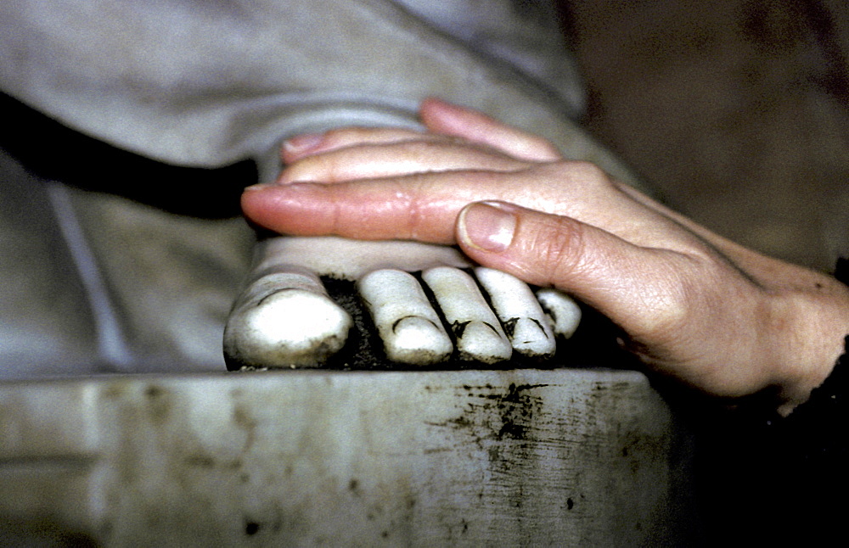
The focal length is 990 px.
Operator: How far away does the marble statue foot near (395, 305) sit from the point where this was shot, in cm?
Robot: Roughly 27 centimeters from the viewpoint.
